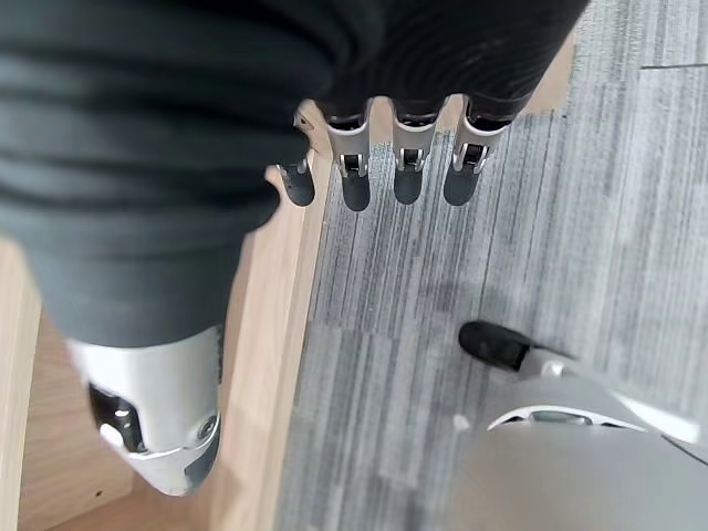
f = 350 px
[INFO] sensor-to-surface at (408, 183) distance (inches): 7.1
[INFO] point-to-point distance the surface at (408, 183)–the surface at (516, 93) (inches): 3.7
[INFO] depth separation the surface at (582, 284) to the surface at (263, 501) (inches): 6.0
